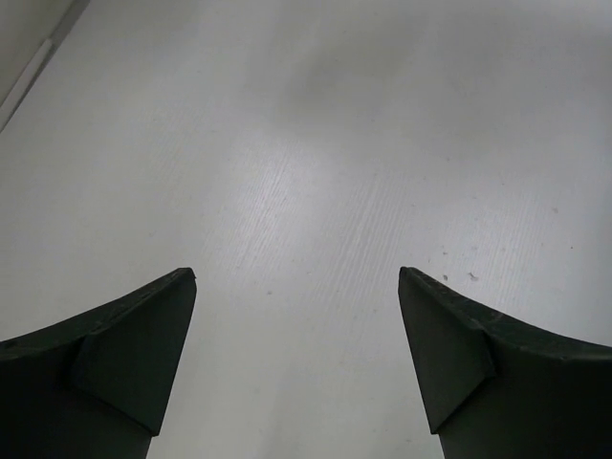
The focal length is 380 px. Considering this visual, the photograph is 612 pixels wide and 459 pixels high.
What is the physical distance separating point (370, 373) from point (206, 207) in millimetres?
229

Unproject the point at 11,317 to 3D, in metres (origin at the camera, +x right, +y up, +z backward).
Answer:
(-0.280, -0.078, -0.349)

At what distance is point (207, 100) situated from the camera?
0.413 metres

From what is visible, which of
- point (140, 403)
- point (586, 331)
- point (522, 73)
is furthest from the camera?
point (522, 73)

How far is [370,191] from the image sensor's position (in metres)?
0.391

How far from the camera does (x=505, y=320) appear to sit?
0.294 feet

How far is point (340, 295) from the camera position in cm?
36.4

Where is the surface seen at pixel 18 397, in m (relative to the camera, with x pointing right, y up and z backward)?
(-0.048, -0.027, -0.061)

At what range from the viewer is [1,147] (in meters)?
0.393

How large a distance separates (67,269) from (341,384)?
0.286 m

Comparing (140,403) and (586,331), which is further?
(586,331)

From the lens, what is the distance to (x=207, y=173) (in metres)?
0.391

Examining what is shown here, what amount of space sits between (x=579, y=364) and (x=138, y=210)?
1.289 ft

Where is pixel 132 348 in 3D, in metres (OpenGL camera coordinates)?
(-0.047, -0.030, -0.099)

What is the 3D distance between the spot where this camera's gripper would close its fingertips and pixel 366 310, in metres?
0.227

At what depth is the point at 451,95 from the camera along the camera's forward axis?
16.72 inches

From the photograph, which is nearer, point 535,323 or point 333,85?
point 535,323

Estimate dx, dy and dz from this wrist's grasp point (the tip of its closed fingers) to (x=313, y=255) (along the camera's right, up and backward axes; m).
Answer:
(0.010, -0.005, -0.223)

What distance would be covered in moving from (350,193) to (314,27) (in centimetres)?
21.5

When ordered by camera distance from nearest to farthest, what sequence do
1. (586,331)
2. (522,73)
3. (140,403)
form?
1. (140,403)
2. (586,331)
3. (522,73)

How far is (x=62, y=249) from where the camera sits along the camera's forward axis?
367mm

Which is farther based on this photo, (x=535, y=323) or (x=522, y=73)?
(x=522, y=73)

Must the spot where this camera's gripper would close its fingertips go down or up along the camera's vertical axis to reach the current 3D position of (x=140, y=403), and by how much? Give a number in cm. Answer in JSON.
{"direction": "down", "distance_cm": 3.1}

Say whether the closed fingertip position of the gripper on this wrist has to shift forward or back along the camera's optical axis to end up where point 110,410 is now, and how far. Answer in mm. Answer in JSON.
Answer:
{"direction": "back", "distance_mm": 62}

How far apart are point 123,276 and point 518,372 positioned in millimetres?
368

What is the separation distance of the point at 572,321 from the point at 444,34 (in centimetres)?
35.0

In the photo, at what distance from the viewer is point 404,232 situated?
0.381 m
